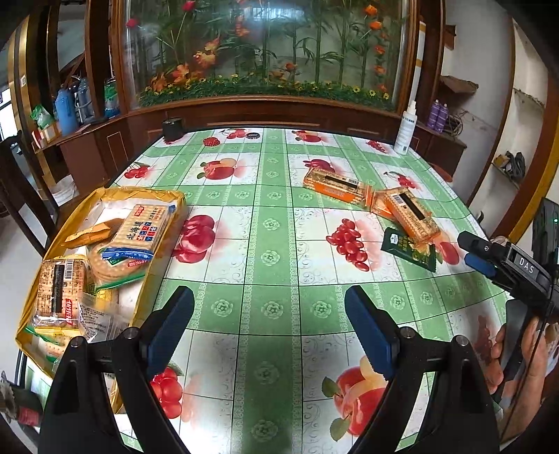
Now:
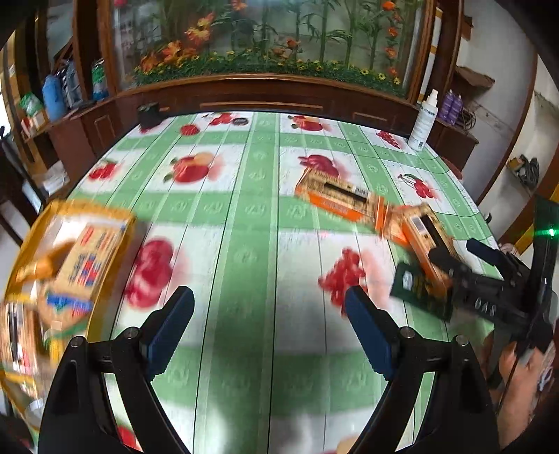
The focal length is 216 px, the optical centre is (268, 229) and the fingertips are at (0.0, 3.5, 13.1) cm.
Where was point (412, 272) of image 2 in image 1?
[397, 234]
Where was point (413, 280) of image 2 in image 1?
[398, 239]
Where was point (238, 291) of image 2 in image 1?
[268, 245]
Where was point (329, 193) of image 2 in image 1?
[329, 182]
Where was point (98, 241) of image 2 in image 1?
[151, 214]
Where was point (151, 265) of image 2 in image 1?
[197, 232]
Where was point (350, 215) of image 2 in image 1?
[345, 197]
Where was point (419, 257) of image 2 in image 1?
[401, 223]
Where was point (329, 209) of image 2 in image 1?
[330, 194]
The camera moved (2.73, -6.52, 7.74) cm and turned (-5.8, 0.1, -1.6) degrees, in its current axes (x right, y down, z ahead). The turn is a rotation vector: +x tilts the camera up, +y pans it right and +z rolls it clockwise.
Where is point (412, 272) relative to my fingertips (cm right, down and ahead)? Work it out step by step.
Same point in image 1: (397, 234)
Lens distortion: too large to triangulate
Depth ≈ 20.2 cm
Right of the camera ≈ 16.3 cm
Down from the camera ≈ 4.9 cm
Offset = (right, down, depth) - fingertips = (16.3, 4.9, 20.2) - (0.0, 3.5, 13.1) = (16.3, 1.4, 7.1) cm
Between the fingers? no
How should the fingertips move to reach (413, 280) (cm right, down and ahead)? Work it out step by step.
Same point in image 1: (398, 239)
Lens distortion: too large to triangulate
Depth ≈ 19.5 cm
Right of the camera ≈ 16.1 cm
Down from the camera ≈ 5.7 cm
Offset = (right, down, depth) - fingertips = (16.1, 5.7, 19.5) - (0.0, 3.5, 13.1) = (16.1, 2.2, 6.4) cm
Between the fingers? no
